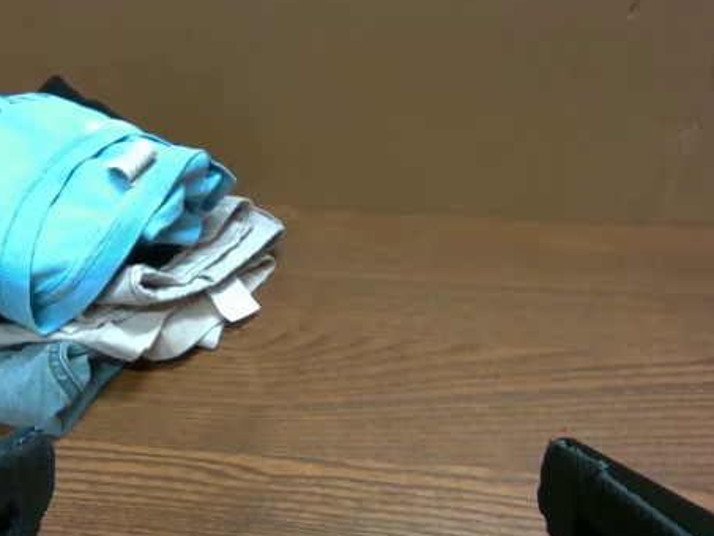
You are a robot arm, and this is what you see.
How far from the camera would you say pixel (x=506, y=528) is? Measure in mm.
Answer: Roughly 272 mm from the viewpoint.
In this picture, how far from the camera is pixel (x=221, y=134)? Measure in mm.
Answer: The camera is 571 mm from pixel (x=221, y=134).
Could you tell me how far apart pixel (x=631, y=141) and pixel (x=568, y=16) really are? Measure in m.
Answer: Roughly 0.16 m.
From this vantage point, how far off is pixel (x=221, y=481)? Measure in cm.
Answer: Roughly 28 cm from the viewpoint.
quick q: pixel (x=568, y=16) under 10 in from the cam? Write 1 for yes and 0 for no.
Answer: 0
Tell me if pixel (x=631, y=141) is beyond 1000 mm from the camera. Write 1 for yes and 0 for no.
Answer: 0
